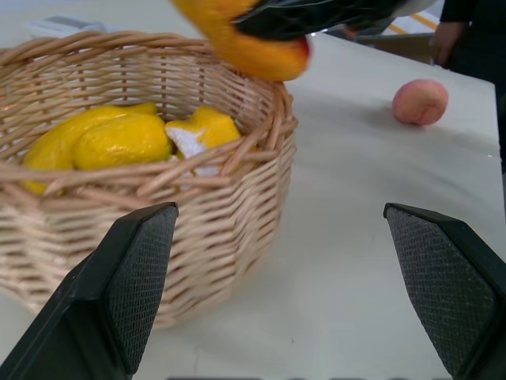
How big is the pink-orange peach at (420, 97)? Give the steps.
Actual size ≈ 5.9 cm
Edges: (420, 79), (420, 126)
Size in pixels = 126 - 79 = 47 px
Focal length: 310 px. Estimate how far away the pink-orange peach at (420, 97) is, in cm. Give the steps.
Depth = focal length · actual size / size in pixels = 310 · 5.9 / 47 = 38.9 cm
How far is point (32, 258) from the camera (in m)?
0.14
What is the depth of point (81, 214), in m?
0.12
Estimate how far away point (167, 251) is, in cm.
9.4
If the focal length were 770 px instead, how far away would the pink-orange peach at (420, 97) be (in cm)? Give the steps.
Depth = focal length · actual size / size in pixels = 770 · 5.9 / 47 = 96.7 cm
